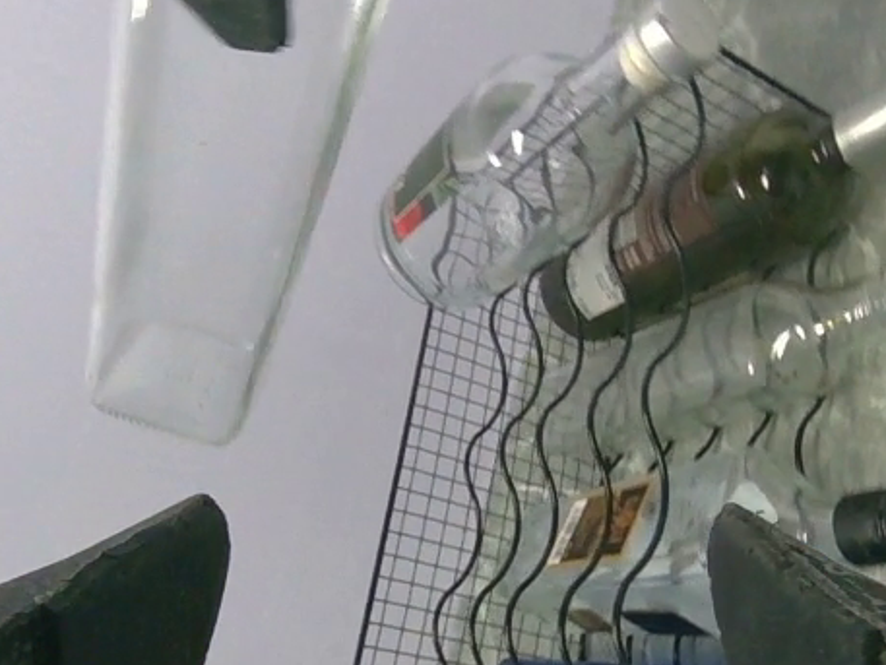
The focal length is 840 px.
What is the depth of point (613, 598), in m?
0.398
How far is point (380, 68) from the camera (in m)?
0.685
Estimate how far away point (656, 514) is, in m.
0.376
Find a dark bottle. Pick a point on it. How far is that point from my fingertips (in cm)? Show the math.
Where the fingertips would meet: at (465, 521), depth ≈ 14.9 cm
Dark bottle: at (760, 202), depth ≈ 41.3 cm
Forward = object depth − fingertip depth = 41.3 − 14.9 = 26.4 cm
Right of the fingertips ≈ 13.5 cm
Down from the fingertips ≈ -12.6 cm
Total distance = √(forward² + right² + down²) = √(26.4² + 13.5² + (-12.6)²) = 32.2 cm
